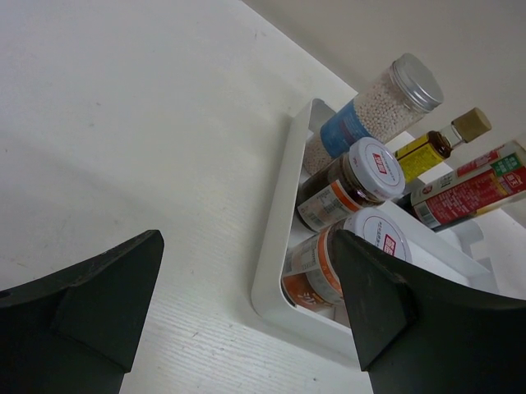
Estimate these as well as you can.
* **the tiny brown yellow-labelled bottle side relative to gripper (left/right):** right
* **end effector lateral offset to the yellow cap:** right: 0.226 m
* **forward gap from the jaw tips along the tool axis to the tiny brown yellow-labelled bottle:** 0.189 m
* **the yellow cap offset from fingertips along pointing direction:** 0.186 m
